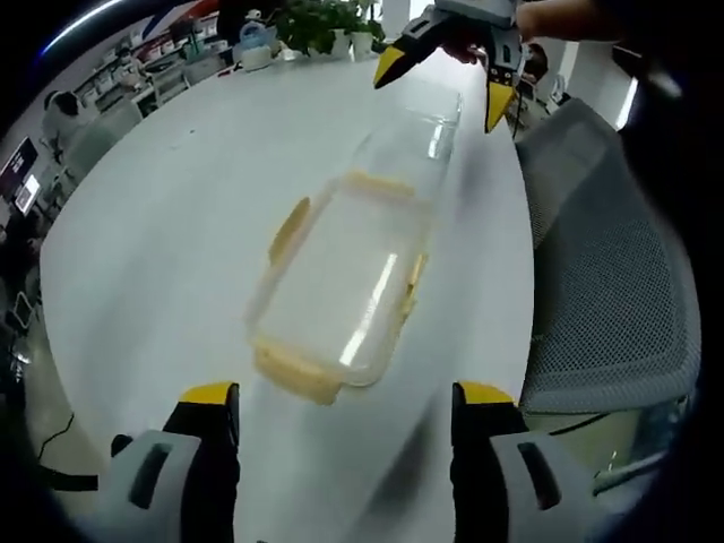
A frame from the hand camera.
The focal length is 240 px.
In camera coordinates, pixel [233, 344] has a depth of 16.3 centimeters.
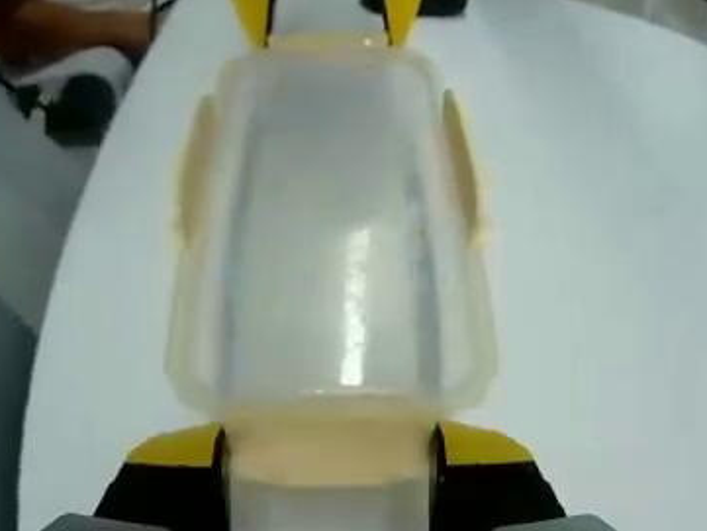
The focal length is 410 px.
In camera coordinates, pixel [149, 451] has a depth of 8.6 centimeters.
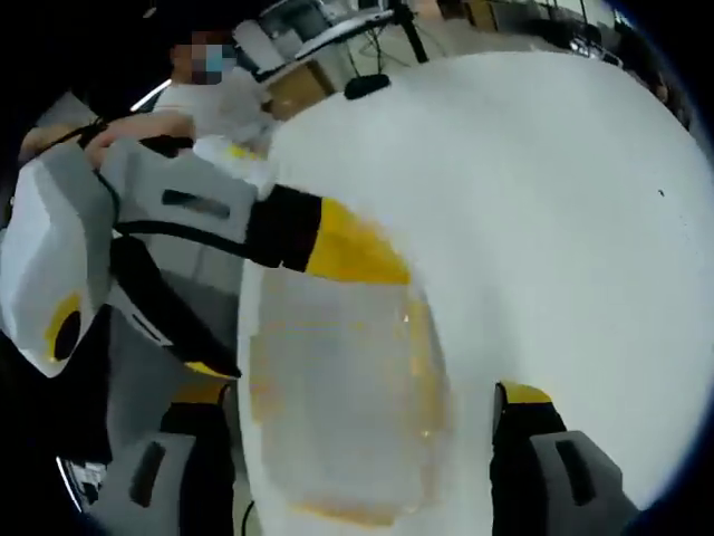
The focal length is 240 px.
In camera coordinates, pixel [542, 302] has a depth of 14.4 centimeters.
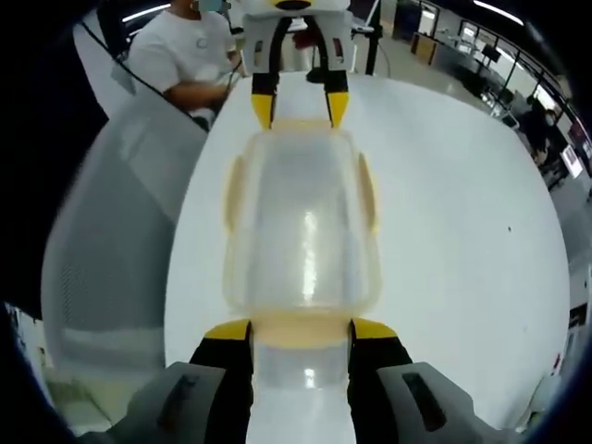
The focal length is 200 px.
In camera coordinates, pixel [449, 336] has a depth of 16.6 centimeters.
